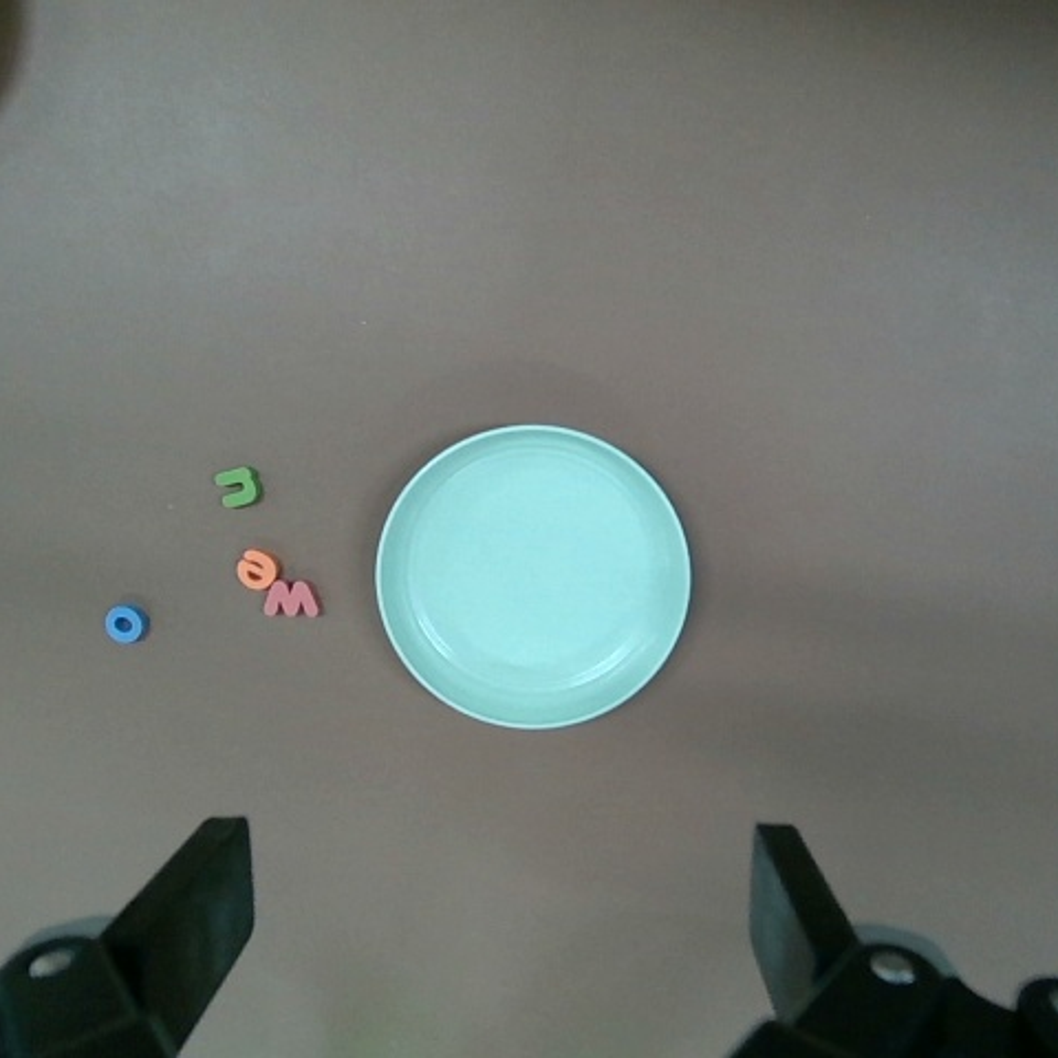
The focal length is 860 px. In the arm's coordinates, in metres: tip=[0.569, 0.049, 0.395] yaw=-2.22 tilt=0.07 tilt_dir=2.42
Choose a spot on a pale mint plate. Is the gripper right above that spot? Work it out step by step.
Pale mint plate: pixel (532, 578)
Going straight down, the gripper lands at: (545, 514)
Error right in the image ≈ -0.009 m
Error up in the image ≈ -0.043 m
Image right, in the arm's axes = (cos(yaw), sin(yaw)) = (cos(-2.22), sin(-2.22)) = (-0.605, -0.797)
Image up, in the arm's axes = (-sin(yaw), cos(yaw)) = (0.797, -0.605)
Move = error right × image right + error up × image up = -0.009 × (-0.605, -0.797) + (-0.043) × (0.797, -0.605) = (-0.029, 0.033) m
Target = tip + move = (0.569, 0.049) + (-0.029, 0.033) = (0.540, 0.082) m
Distance to move = √((-0.029)² + 0.033²) = 0.044 m
Lined up (within 0.02 m)? 0.044 ≥ 0.02, so no
